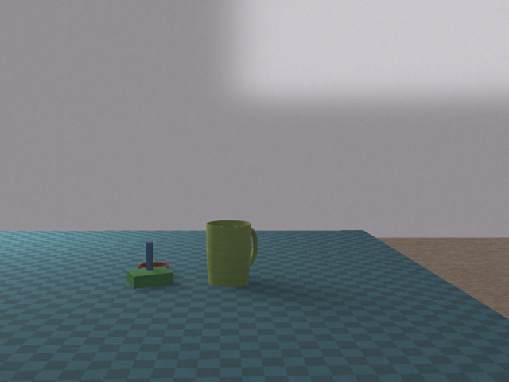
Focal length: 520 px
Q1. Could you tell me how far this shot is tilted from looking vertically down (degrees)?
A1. about 85 degrees

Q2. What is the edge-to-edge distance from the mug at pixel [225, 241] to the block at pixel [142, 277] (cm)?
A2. about 5.7 centimeters

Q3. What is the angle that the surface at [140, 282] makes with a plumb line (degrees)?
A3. about 0 degrees

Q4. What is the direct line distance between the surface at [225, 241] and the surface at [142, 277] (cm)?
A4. about 14.6 centimeters

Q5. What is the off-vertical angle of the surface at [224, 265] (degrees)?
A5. about 3 degrees

